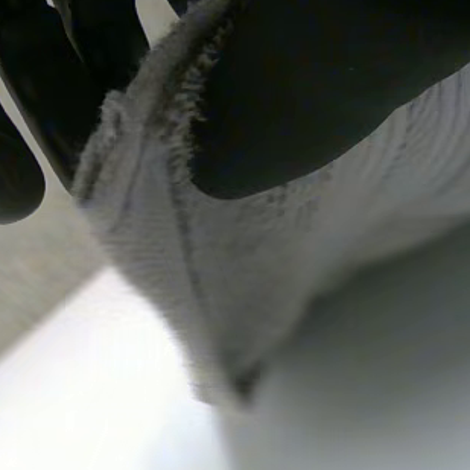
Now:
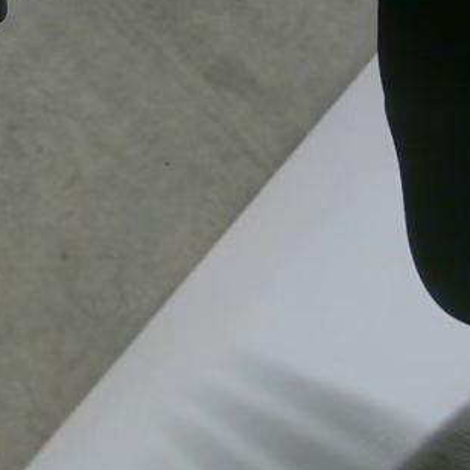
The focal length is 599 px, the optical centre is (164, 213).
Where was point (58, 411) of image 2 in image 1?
[42, 311]
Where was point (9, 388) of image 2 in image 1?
[8, 289]
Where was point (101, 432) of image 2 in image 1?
[72, 329]
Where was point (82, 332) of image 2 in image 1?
[68, 255]
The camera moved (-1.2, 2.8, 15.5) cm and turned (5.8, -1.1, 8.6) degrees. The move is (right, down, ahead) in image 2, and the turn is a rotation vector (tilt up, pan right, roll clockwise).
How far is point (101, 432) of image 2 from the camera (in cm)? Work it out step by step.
Match in image 1: (72, 329)
Lens distortion: small
With the camera's turn undone = (72, 329) rotated by (-5.8, 1.1, -8.6) degrees = (105, 405)
Shift in y = 405 − 432 = -27 px
Pixels from centre = 405 − 213 = 192 px
Depth = (focal length × move down − pixels from centre × move ahead) ÷ shift = (599 × 2.8 − 192 × 15.5) ÷ (-27) = (1677.2 − 2976) ÷ (-27) = -1298.8 ÷ (-27) = 48.1 cm
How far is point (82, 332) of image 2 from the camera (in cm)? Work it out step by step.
Match in image 1: (68, 255)
Lens distortion: small
With the camera's turn undone = (68, 255) rotated by (-5.8, 1.1, -8.6) degrees = (91, 329)
Shift in x = 91 − 82 = 9 px, too small to triangulate
Estimated depth ≈ 53.6 cm
